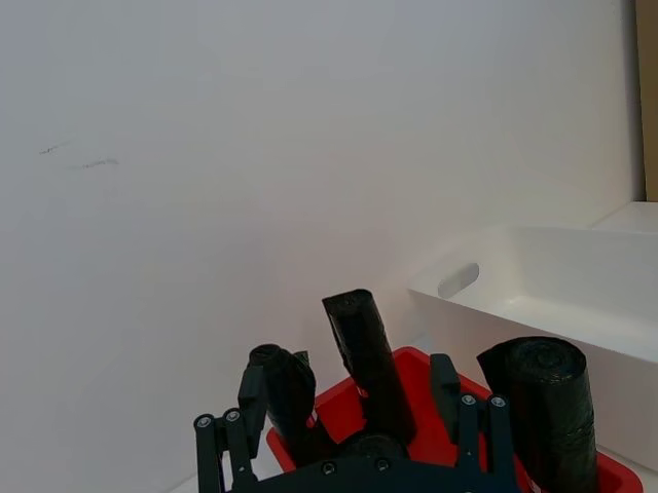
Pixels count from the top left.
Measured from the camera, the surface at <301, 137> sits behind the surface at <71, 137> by 3.8 in.
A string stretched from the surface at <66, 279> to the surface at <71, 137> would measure 5.2 in.
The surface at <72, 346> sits 15.1 in from the camera.
